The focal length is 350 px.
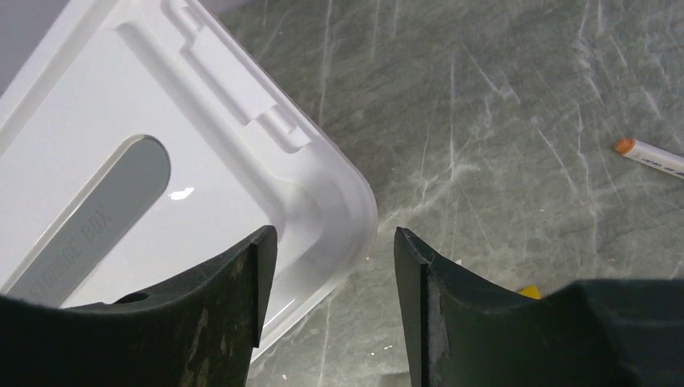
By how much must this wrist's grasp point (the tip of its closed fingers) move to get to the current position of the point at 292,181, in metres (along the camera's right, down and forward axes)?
(-0.019, -0.023, 0.005)

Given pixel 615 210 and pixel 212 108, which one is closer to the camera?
pixel 212 108

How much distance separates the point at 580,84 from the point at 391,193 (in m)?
0.17

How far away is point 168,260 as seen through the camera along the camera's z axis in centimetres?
16.7

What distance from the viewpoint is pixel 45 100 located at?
189 mm

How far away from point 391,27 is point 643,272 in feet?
0.89

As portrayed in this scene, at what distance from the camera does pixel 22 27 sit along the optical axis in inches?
12.76

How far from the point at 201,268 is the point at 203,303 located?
25 mm

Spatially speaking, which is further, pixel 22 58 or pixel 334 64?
pixel 22 58

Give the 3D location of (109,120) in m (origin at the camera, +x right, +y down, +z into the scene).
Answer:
(-0.122, -0.037, 0.177)

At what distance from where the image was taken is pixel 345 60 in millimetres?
311

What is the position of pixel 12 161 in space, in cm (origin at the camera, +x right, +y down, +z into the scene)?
(-19.0, -1.7, 19.6)

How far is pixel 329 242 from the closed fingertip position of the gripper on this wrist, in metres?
0.007

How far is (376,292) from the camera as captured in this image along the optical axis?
301 millimetres

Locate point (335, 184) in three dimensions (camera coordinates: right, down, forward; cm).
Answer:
(-0.5, -0.3, 15.2)

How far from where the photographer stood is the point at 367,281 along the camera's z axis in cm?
30.3

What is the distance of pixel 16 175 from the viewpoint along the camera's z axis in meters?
0.20

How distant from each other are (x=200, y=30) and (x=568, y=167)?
0.27 m

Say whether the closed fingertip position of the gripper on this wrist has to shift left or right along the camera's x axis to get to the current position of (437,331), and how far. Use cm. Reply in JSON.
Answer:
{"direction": "right", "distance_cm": 2.6}

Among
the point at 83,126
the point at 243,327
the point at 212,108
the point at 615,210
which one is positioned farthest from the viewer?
the point at 615,210

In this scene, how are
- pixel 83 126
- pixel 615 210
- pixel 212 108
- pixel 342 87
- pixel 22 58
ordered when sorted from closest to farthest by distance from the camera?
1. pixel 212 108
2. pixel 83 126
3. pixel 615 210
4. pixel 342 87
5. pixel 22 58

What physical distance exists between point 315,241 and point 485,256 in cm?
17.8

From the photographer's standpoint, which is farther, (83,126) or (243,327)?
(83,126)

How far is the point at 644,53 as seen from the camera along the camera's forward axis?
9.96 inches

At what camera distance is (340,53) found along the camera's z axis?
31.2 centimetres

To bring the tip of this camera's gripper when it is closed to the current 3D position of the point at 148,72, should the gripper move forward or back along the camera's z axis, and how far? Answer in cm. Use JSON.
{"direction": "forward", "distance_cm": 2.1}

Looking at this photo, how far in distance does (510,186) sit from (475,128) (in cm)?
5.4
